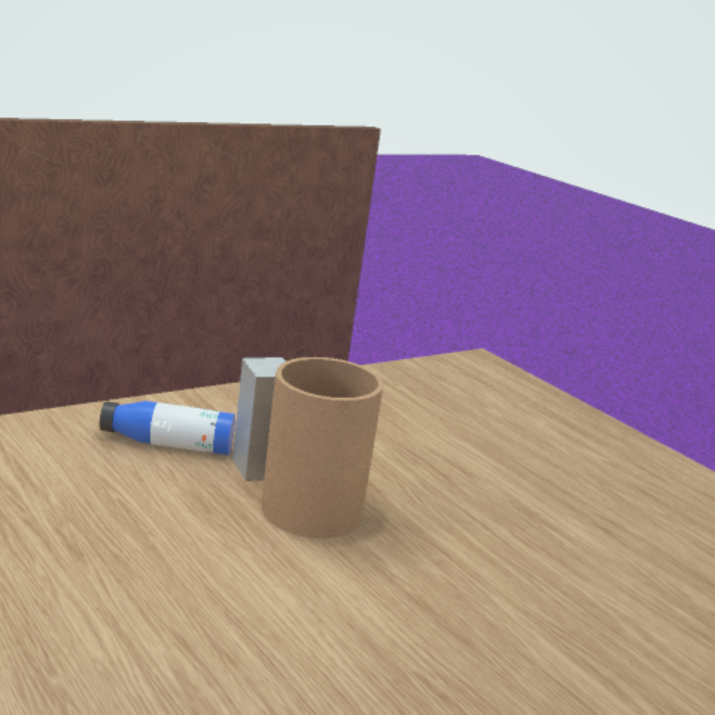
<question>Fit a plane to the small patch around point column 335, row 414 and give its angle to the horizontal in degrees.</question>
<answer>90</answer>
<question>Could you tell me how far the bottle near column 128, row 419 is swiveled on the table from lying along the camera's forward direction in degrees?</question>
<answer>90</answer>
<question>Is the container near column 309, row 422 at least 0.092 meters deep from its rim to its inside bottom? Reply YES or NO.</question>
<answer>YES</answer>
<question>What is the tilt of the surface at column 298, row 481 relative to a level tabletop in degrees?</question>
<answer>90</answer>
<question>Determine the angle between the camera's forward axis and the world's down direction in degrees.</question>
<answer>69</answer>
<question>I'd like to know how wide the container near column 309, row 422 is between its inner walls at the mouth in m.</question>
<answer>0.085</answer>
